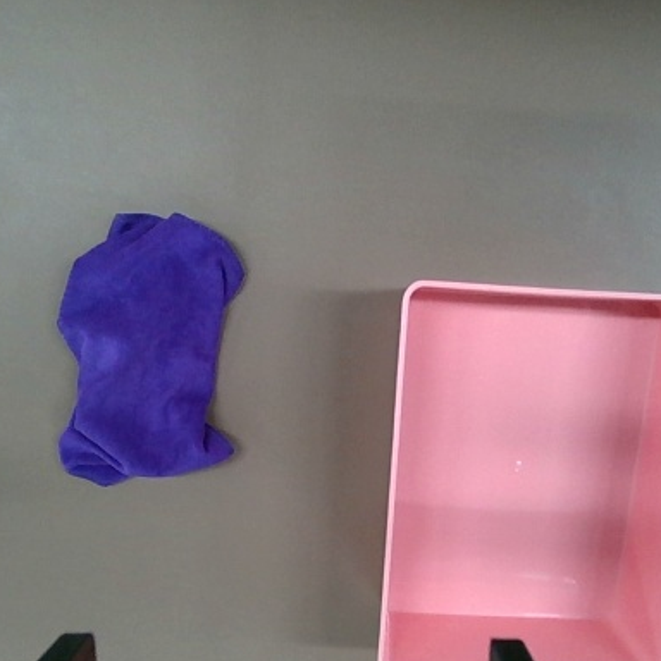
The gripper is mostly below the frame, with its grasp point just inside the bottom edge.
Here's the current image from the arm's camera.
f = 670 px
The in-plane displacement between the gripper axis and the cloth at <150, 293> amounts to 6 inches to the left and 4 inches up.
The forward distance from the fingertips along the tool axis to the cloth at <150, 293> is 16 inches.
